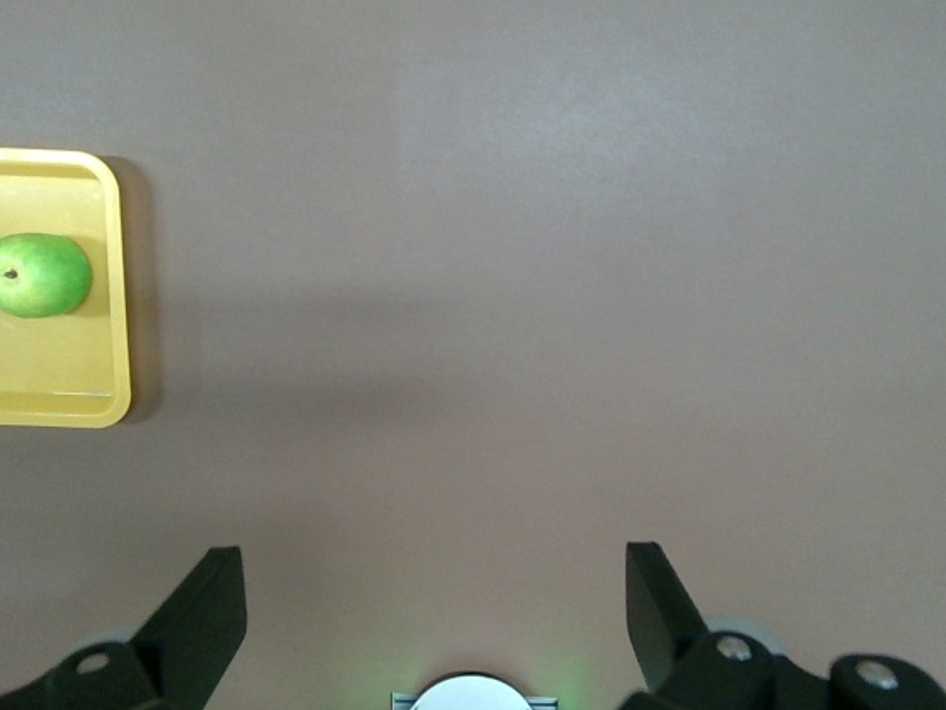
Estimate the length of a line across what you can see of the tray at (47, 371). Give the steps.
True size ≈ 26.4 cm
Opposite edges: (34, 150), (34, 425)
Size in pixels = 425 − 150 = 275 px
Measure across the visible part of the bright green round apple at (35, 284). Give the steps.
True size ≈ 7.4 cm
Opposite edges: (35, 234), (35, 316)
Size in pixels = 316 − 234 = 82 px
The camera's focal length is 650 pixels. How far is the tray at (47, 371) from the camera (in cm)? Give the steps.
Depth = focal length × true size ÷ size in pixels = 650 × 26.4 ÷ 275 = 62.4 cm
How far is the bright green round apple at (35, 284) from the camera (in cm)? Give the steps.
Depth = focal length × true size ÷ size in pixels = 650 × 7.4 ÷ 82 = 58.7 cm
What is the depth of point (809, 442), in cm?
66.8
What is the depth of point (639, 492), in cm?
67.8
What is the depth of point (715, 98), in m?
0.60
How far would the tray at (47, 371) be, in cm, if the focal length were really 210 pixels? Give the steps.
Depth = focal length × true size ÷ size in pixels = 210 × 26.4 ÷ 275 = 20.2 cm
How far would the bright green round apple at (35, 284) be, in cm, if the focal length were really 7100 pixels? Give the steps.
Depth = focal length × true size ÷ size in pixels = 7100 × 7.4 ÷ 82 = 640.7 cm
